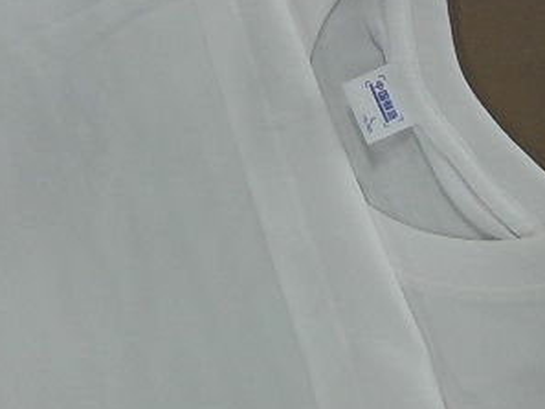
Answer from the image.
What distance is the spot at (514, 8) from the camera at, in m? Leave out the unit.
0.35
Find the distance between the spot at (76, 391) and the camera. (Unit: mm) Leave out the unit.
433
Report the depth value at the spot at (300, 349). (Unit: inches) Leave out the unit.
15
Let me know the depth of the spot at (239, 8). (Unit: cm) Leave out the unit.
39
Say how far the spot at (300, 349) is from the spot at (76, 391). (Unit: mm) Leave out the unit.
120
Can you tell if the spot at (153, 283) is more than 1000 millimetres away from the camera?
no
